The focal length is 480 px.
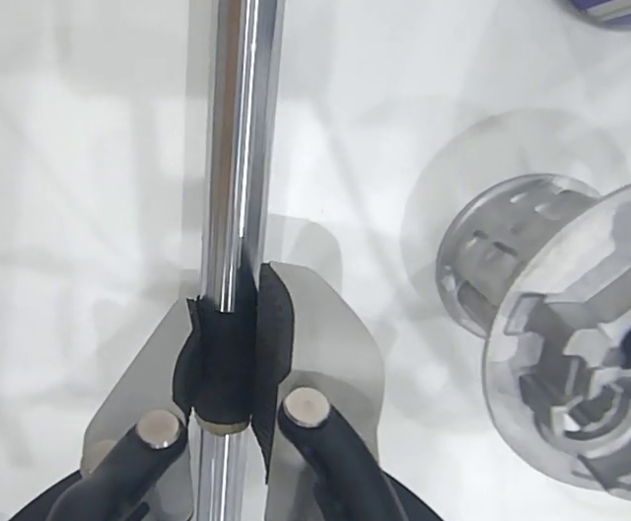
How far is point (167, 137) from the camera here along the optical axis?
0.12m

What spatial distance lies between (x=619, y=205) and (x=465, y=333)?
0.247 feet

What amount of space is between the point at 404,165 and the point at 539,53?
0.04m

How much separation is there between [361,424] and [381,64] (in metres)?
0.09

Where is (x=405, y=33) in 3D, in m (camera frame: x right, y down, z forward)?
(0.021, -0.054, 0.120)

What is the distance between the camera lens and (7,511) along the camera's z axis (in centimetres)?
16.4

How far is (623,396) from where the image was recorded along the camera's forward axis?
88 mm

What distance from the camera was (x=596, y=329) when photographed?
2.89 inches

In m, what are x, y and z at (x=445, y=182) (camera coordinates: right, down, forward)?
(0.033, -0.019, 0.131)

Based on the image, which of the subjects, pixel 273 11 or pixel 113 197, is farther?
pixel 113 197

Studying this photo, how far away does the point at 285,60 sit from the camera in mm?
120

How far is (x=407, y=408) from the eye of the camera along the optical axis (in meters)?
0.15

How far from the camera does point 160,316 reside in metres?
0.14

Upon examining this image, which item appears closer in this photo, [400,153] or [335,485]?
[335,485]

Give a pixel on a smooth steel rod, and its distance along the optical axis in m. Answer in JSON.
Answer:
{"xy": [251, 5], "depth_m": 0.089}

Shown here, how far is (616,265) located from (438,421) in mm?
91

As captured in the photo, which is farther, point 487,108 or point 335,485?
point 487,108

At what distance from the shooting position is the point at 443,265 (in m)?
0.13
